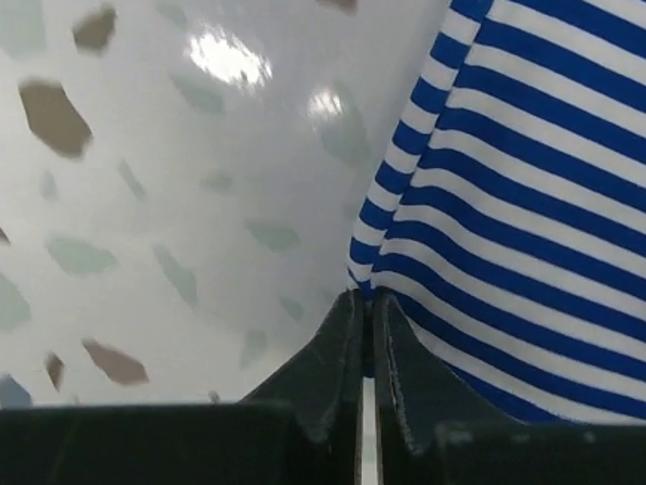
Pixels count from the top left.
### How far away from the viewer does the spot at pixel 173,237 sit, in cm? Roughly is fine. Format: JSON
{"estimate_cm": 16}

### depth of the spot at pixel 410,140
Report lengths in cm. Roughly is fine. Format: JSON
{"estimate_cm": 13}

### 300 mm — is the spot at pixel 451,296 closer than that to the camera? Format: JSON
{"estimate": true}

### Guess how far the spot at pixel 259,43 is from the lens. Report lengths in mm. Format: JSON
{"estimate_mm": 134}

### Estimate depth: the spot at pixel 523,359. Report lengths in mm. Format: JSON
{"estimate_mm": 148}

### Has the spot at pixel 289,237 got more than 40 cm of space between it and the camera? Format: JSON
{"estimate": false}

